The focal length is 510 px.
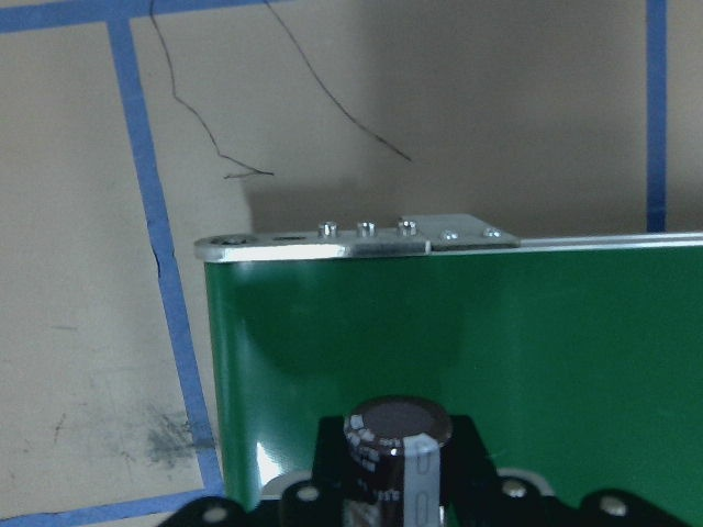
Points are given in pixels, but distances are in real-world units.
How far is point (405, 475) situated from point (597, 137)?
0.654ft

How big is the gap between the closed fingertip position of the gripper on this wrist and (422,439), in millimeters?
46

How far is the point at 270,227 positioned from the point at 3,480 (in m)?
0.193

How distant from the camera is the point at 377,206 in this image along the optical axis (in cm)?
24.5

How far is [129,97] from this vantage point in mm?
227

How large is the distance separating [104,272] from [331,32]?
15.4cm

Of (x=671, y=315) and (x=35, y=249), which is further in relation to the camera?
(x=35, y=249)

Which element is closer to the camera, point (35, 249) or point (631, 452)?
point (631, 452)

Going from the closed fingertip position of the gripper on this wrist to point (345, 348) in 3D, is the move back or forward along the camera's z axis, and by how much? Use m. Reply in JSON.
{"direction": "forward", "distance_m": 0.024}

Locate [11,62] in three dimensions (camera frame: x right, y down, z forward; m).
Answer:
(-0.151, -0.088, 0.220)

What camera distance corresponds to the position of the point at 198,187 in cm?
23.7

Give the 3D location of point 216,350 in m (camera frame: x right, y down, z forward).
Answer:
(-0.050, 0.032, 0.184)

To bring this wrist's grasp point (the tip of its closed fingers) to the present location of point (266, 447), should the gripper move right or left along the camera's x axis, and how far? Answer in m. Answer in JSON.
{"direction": "left", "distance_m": 0.045}

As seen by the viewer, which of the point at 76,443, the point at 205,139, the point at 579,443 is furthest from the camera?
the point at 76,443

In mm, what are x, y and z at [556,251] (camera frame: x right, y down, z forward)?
(72, -4, 183)

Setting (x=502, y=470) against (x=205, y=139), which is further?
(x=205, y=139)

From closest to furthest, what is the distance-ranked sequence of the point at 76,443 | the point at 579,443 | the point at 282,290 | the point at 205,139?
the point at 282,290, the point at 579,443, the point at 205,139, the point at 76,443

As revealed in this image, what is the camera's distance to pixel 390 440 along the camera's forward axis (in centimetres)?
11.5

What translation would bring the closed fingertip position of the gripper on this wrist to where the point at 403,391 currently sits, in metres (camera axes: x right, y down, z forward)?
(0.006, -0.010, 0.029)

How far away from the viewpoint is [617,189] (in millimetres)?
251

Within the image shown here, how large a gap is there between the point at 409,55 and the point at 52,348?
0.221 metres

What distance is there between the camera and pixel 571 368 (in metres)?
0.193

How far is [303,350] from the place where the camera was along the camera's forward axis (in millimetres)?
183

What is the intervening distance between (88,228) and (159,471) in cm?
13.1

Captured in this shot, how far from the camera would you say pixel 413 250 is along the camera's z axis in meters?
0.176

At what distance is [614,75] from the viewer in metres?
0.240

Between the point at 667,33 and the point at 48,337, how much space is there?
32.9cm
